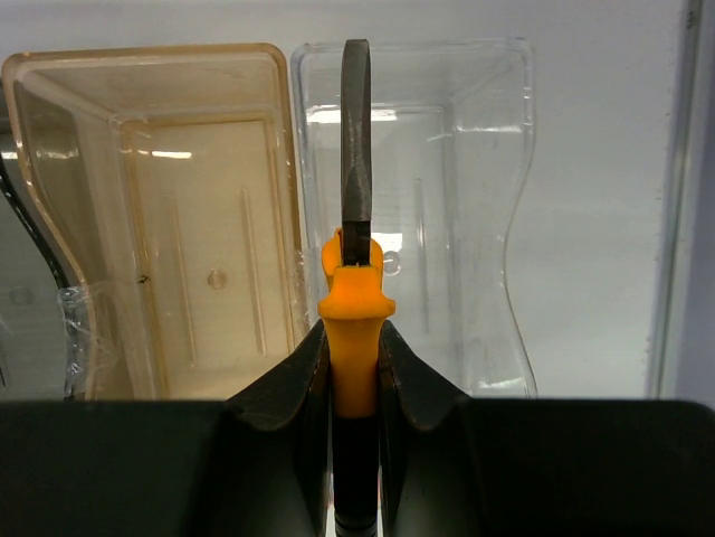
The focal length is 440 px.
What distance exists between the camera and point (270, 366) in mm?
210

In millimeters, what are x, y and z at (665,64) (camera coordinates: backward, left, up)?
(-223, -160, 104)

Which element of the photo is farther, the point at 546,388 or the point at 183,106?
the point at 546,388

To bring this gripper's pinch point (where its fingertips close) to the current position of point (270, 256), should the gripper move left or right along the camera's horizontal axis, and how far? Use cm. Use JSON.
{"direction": "left", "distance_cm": 3.8}

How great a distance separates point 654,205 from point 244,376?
230 mm

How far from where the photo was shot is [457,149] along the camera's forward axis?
212mm

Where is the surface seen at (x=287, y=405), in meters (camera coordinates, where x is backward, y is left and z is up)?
(-0.076, 0.011, -0.024)

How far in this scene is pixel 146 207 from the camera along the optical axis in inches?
7.59

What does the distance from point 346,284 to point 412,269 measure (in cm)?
12.1

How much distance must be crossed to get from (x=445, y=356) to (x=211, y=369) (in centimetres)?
11.5

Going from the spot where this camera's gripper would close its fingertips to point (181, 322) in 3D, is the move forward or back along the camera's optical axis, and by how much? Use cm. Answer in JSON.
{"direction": "forward", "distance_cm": 5.3}

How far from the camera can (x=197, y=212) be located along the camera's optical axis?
197 mm

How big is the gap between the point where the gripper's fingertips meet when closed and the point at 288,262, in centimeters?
6.7

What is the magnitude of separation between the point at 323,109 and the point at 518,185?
103 millimetres

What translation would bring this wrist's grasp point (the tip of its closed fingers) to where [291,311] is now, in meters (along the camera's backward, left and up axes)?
(-0.059, 0.030, 0.000)

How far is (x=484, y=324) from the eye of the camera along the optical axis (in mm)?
227

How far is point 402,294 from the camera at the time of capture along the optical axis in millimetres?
218

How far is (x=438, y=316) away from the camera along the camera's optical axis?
0.222 m

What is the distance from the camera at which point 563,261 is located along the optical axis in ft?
0.752

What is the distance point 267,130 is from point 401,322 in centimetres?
11.1

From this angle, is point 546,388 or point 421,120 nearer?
point 421,120

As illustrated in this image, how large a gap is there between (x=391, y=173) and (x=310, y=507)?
6.32 inches

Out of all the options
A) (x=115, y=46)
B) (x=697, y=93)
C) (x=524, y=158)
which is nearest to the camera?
(x=115, y=46)

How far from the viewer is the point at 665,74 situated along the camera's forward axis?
0.224 m

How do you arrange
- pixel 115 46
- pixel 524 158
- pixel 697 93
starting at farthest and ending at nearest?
pixel 697 93 → pixel 524 158 → pixel 115 46

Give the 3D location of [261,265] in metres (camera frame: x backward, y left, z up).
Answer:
(-0.204, 0.042, 0.001)
